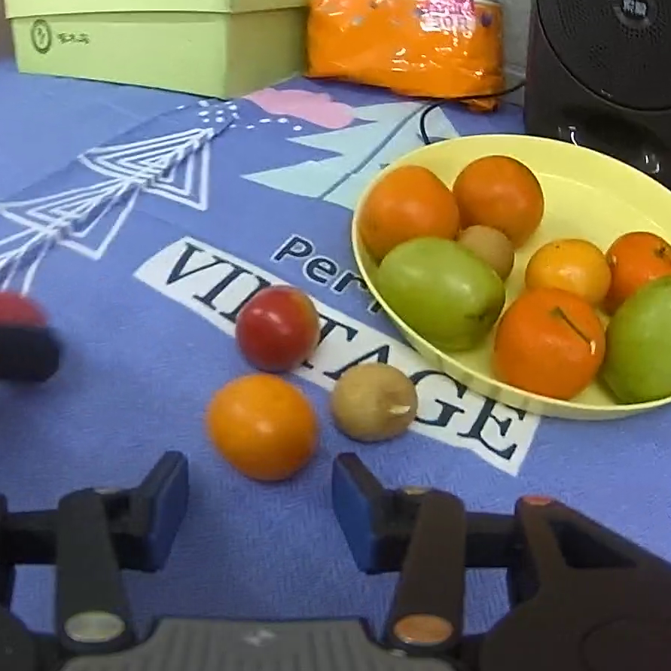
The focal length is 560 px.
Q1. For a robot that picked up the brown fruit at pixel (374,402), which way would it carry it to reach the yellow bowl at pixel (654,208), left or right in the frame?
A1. Right.

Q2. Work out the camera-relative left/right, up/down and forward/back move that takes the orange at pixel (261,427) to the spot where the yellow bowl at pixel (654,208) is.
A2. 21.1 centimeters right, then 9.3 centimeters up, then 8.0 centimeters forward.

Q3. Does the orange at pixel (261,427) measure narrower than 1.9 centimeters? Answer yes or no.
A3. No.

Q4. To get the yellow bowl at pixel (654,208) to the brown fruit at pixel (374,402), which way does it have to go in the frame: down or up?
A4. Down.

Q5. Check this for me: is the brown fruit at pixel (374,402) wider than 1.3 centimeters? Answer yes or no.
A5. Yes.

